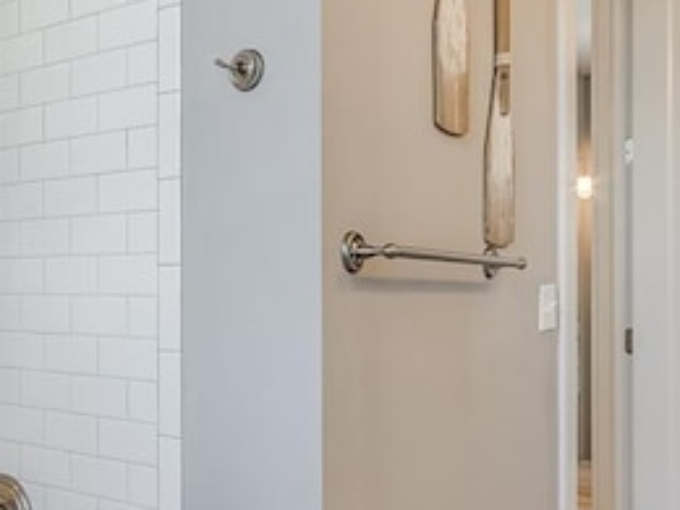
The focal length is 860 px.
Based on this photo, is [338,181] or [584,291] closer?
[338,181]

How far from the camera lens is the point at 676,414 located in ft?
9.20

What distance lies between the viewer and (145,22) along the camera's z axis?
1542mm

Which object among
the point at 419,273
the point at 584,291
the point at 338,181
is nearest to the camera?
the point at 338,181

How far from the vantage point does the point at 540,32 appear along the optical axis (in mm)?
2119

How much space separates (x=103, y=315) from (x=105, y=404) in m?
0.17

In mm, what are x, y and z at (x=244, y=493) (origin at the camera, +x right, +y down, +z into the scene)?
(-158, 385, 1374)

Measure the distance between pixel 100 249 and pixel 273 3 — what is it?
1.83ft

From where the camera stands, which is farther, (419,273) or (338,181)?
(419,273)

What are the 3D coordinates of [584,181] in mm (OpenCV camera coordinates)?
(1386, -421, 5367)

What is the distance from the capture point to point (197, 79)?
4.78ft

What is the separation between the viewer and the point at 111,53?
158 cm

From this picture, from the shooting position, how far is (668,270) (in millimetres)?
2836

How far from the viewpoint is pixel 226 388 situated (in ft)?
4.60

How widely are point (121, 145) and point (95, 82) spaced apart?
146 millimetres

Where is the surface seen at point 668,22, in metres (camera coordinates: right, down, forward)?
(0.98, -0.71, 2.86)

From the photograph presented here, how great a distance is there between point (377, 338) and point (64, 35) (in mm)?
854

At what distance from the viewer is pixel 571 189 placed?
2301 millimetres

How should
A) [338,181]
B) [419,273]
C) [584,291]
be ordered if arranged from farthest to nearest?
[584,291]
[419,273]
[338,181]

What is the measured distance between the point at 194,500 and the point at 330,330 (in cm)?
40

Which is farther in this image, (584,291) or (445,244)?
(584,291)

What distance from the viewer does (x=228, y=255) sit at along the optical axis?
1403 mm

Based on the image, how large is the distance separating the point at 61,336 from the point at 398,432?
2.20ft
